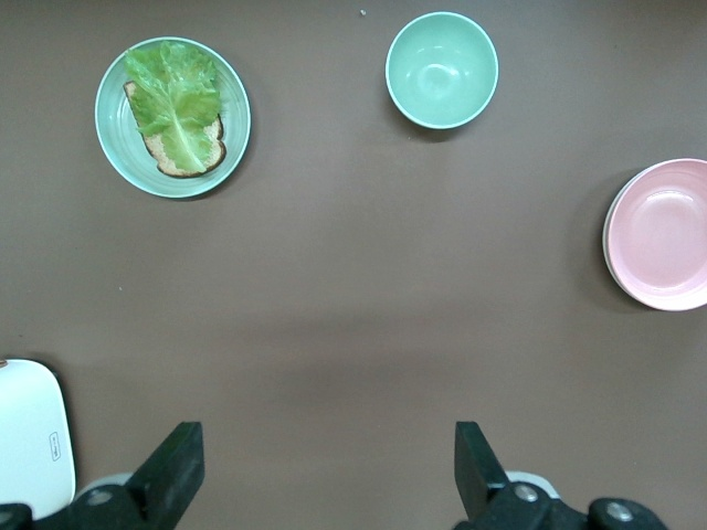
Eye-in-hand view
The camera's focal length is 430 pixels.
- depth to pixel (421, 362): 59.7 centimetres
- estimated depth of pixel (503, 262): 58.2 centimetres
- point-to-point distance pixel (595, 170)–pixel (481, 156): 15.5 centimetres
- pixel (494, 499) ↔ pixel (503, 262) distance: 50.9 centimetres
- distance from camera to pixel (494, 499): 10.5 centimetres
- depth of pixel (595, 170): 56.7 centimetres
